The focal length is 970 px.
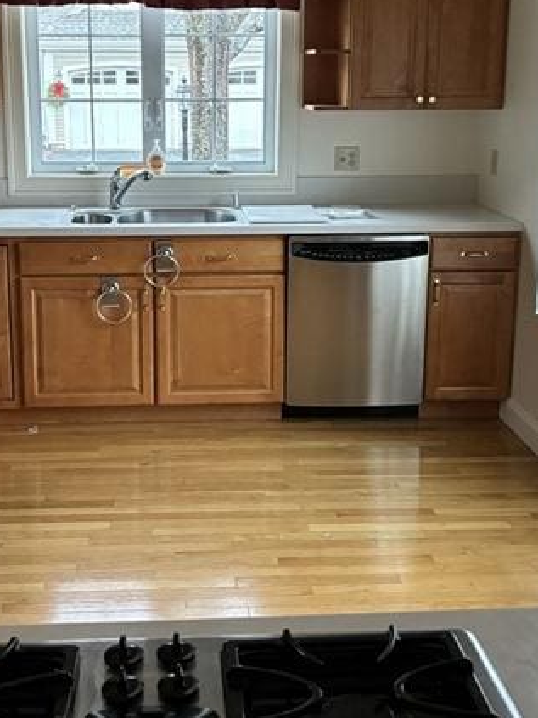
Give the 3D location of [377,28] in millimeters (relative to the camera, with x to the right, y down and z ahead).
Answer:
(487, -1477, 4257)

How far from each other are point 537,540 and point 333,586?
0.79m

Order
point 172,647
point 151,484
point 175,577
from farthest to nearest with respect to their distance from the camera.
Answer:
point 151,484, point 175,577, point 172,647

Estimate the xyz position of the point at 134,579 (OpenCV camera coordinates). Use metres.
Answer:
(-0.41, 0.67, 3.06)

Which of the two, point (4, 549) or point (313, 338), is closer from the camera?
point (4, 549)

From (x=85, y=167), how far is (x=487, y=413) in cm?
221

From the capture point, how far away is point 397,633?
1078mm

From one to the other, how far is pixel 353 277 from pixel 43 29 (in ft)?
6.27

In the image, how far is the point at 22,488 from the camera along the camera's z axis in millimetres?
3691

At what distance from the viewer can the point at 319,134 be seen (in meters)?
4.70

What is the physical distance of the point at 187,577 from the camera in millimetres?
3076

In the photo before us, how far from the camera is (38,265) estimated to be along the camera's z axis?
4.04 m

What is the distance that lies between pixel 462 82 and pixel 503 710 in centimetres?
380

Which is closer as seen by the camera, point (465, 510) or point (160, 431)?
point (465, 510)

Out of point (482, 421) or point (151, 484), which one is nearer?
point (151, 484)

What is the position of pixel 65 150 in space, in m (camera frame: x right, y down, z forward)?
(-0.99, -1.02, 4.64)

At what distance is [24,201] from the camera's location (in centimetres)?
462

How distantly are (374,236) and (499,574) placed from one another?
1.56 metres

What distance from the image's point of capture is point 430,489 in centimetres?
376

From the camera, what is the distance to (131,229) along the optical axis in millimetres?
4061

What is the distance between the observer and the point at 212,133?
4.70 metres

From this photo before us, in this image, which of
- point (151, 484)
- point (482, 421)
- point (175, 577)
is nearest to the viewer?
point (175, 577)

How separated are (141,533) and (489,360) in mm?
1825
